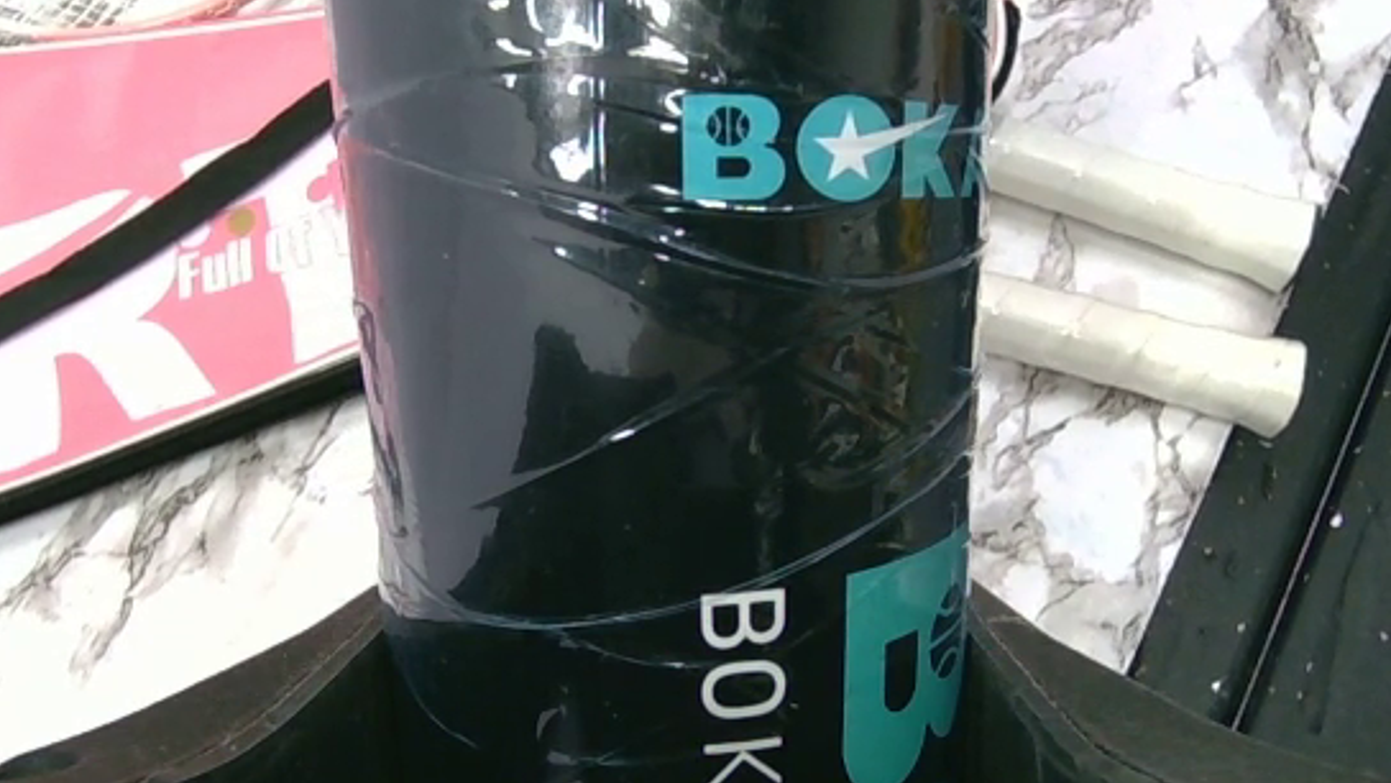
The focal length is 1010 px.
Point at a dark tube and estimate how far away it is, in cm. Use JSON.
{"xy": [660, 75], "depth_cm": 7.5}
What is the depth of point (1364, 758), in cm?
28.3
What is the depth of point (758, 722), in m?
0.088
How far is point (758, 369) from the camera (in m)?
0.080
